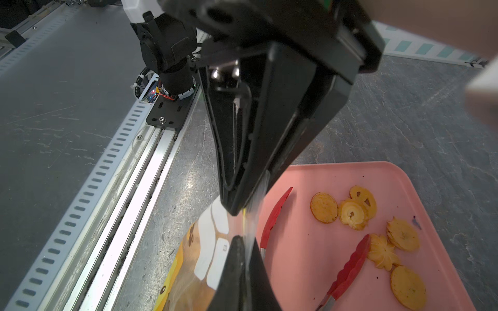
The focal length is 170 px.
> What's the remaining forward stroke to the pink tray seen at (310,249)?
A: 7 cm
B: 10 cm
B
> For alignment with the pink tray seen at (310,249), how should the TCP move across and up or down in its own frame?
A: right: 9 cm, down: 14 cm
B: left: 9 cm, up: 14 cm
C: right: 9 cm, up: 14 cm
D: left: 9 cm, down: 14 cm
A
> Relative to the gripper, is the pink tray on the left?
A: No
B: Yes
A
